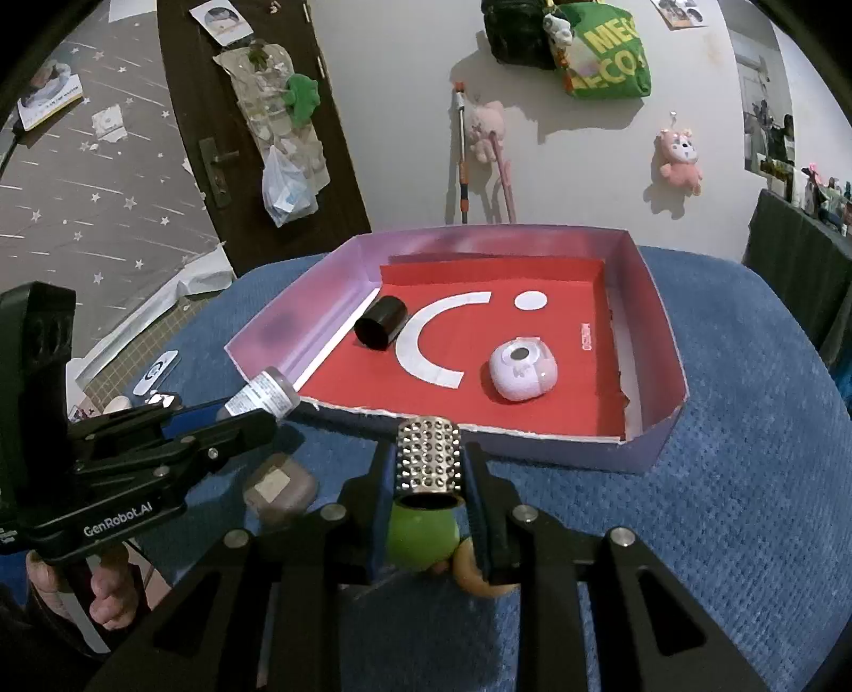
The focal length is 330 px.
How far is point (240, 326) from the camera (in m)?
0.42
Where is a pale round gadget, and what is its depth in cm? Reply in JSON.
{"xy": [522, 366], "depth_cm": 20.9}
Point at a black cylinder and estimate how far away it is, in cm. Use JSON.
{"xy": [377, 328], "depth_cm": 29.7}
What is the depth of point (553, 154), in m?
0.99
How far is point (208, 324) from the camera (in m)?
0.47
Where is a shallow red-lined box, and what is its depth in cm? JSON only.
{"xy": [613, 404], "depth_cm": 19.2}
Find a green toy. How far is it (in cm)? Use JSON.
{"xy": [300, 109], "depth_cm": 88.1}
